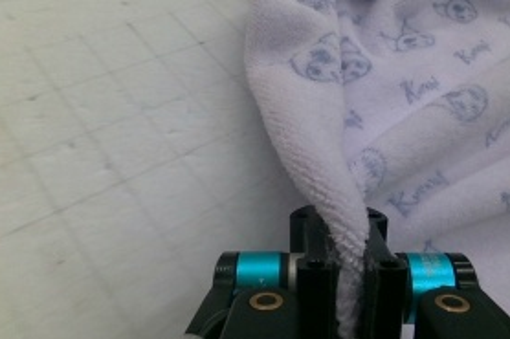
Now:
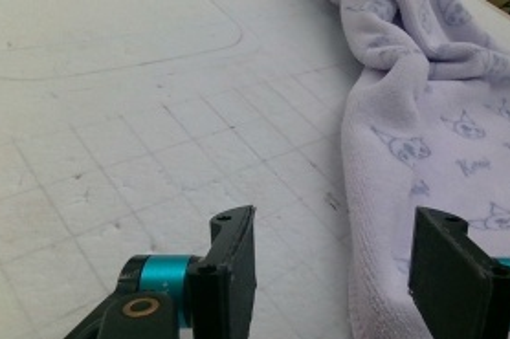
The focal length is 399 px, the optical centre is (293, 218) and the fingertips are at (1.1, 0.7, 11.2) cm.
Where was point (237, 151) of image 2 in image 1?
[205, 67]
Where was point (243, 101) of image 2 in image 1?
[215, 15]
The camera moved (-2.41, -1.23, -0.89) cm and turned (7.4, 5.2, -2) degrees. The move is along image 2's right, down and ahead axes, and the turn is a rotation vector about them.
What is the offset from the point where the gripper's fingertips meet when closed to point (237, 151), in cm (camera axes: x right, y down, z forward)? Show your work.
Same point in image 1: (205, 67)
Lens distortion: small
Corrected for the turn = (205, 67) rotated by (-7.4, -5.2, 2) degrees = (175, 117)
Parallax in x = 175 − 237 = -62 px
Pixels from centre = 175 − 293 = -118 px
Depth = (focal length × move right − pixels from centre × move ahead) / parallax = (399 × (-2.41) − (-118) × (-0.89)) / (-62) = (-961.59 − 105.02) / (-62) = -1066.61 / (-62) = 17.2 cm
Right of the camera = (x − centre x) × depth / focal length = (237 − 293) × 17.2 / 399 = -2.4 cm
Down from the camera = (y − centre y) × depth / focal length = (151 − 218) × 17.2 / 399 = -2.9 cm
From the fingertips = (right, down, depth) − fingertips = (-2.4, -2.9, 17.2) − (1.1, 0.7, 11.2) = (-3.5, -3.6, 6.0) cm
Between the fingers? no
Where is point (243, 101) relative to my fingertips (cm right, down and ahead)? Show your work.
Same point in image 1: (215, 15)
Lens distortion: small
Corrected for the turn = (215, 15) rotated by (-7.4, -5.2, 2) degrees = (188, 70)
Parallax in x = 188 − 243 = -55 px
Pixels from centre = 188 − 293 = -105 px
Depth = (focal length × move right − pixels from centre × move ahead) / parallax = (399 × (-2.41) − (-105) × (-0.89)) / (-55) = (-961.59 − 93.45) / (-55) = -1055.04 / (-55) = 19.2 cm
Right of the camera = (x − centre x) × depth / focal length = (243 − 293) × 19.2 / 399 = -2.4 cm
Down from the camera = (y − centre y) × depth / focal length = (101 − 218) × 19.2 / 399 = -5.6 cm
From the fingertips = (right, down, depth) − fingertips = (-2.4, -5.6, 19.2) − (1.1, 0.7, 11.2) = (-3.5, -6.3, 8.0) cm
Between the fingers? no
